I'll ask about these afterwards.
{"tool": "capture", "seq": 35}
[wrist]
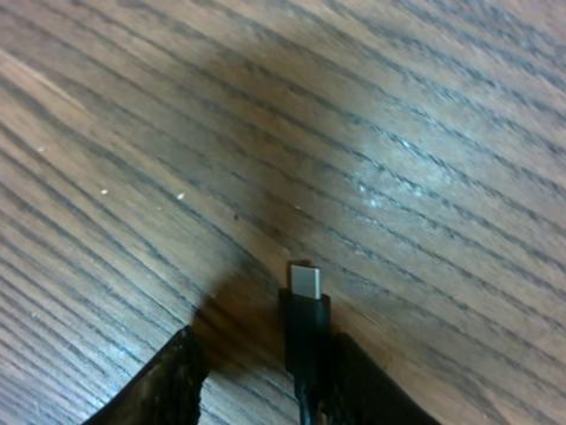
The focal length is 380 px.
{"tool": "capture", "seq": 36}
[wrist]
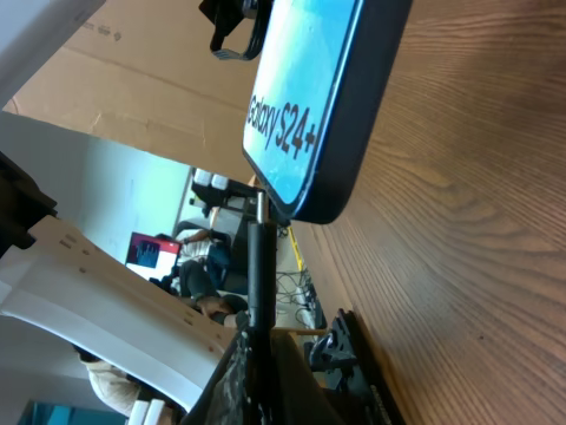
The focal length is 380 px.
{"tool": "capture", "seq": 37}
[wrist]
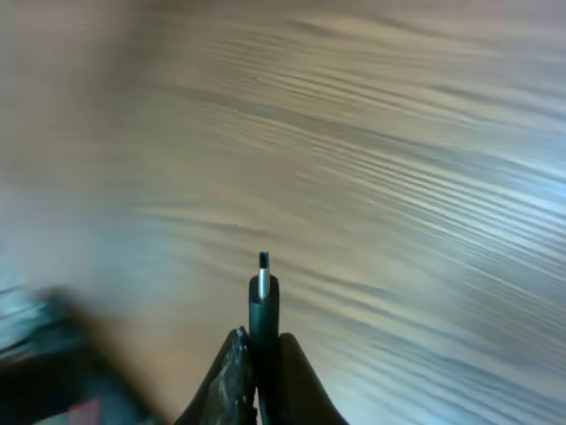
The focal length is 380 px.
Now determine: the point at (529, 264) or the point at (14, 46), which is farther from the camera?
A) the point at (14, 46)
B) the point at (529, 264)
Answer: A)
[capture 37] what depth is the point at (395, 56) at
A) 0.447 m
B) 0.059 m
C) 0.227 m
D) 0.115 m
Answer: C)
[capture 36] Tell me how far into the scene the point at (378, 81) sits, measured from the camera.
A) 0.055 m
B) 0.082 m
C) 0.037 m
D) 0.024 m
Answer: A)
